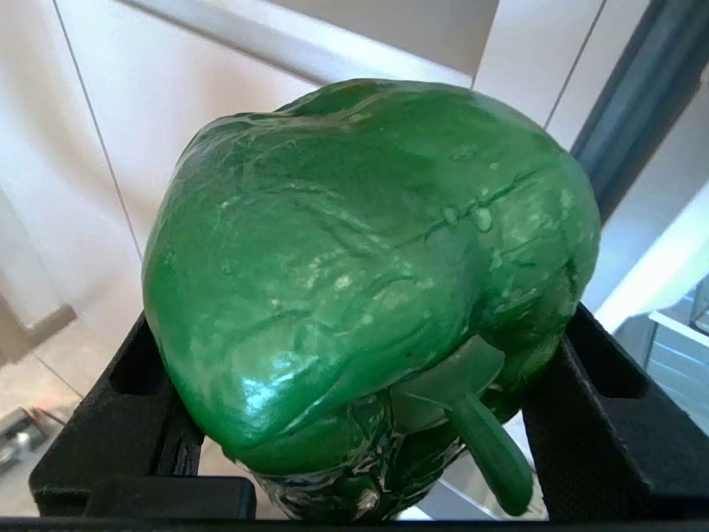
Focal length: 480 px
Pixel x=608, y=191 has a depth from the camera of 286 millimetres.
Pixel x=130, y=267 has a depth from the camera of 851 millimetres.
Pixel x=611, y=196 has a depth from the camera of 287 millimetres.
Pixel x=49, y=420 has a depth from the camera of 1268 millimetres.
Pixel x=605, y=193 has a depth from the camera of 287 millimetres.
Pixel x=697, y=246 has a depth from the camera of 295 millimetres.
